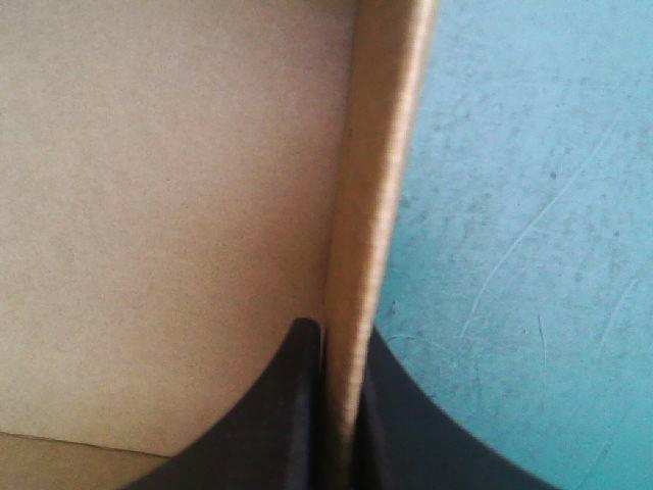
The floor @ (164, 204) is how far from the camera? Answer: 165 mm from the camera.
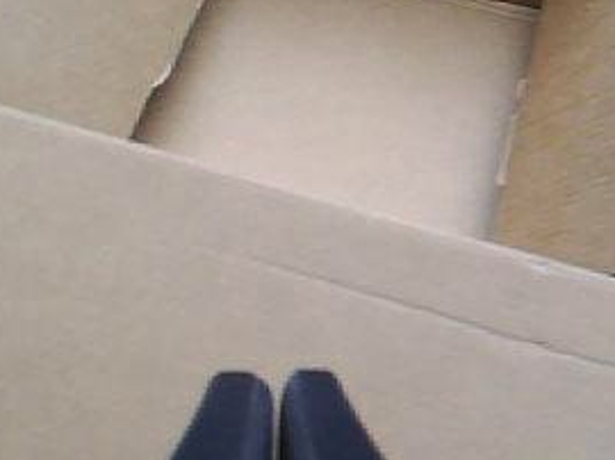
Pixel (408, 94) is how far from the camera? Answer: 501 mm from the camera.
